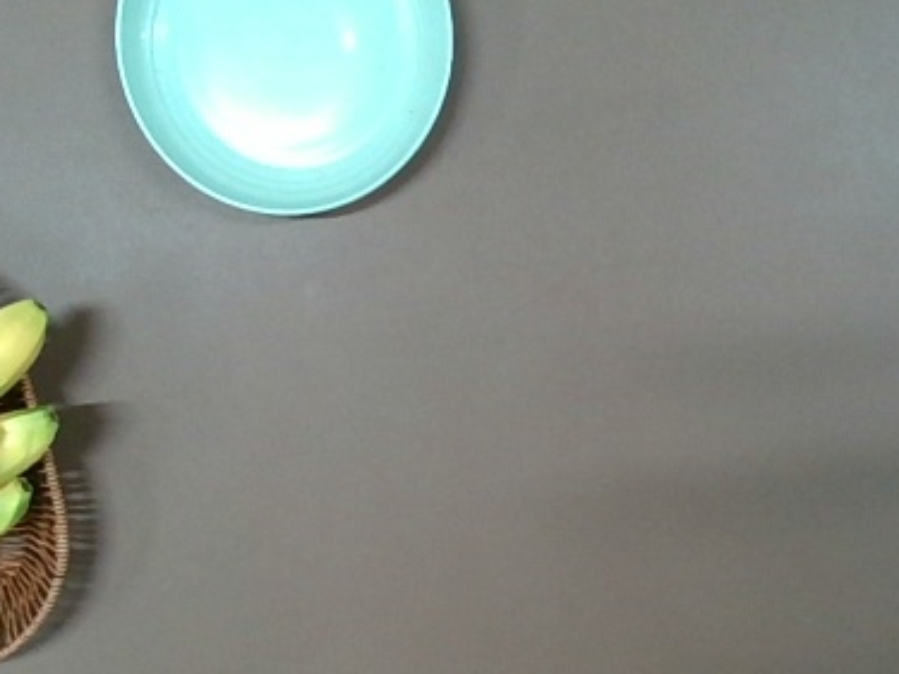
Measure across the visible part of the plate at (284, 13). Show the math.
True size ≈ 19.6 cm
Edge pixels: (116, 37), (451, 37)
Size in the image = 451 - 116 = 335 px
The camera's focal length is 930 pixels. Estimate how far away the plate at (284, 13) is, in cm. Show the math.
Depth = focal length × true size / size in the image = 930 × 19.6 / 335 = 54.4 cm
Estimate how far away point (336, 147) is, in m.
0.56
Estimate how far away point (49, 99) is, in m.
0.57
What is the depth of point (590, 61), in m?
0.56
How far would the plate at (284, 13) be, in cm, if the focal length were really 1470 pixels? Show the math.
Depth = focal length × true size / size in the image = 1470 × 19.6 / 335 = 86.0 cm
